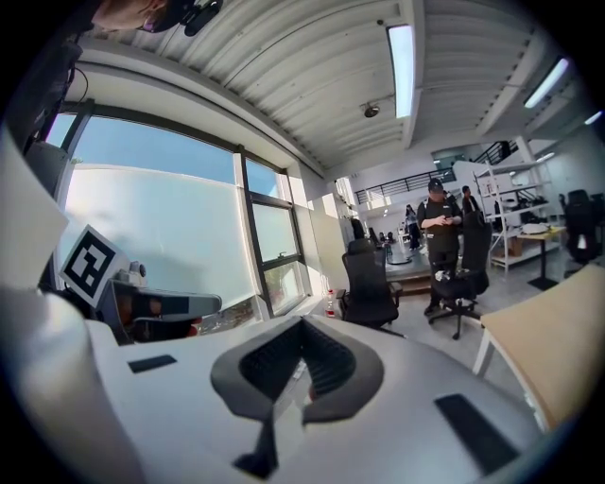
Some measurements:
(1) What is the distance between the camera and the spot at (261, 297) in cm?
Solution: about 140 centimeters
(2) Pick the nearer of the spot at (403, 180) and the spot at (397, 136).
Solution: the spot at (397, 136)
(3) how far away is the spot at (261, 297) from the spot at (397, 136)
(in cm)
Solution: about 342 centimeters
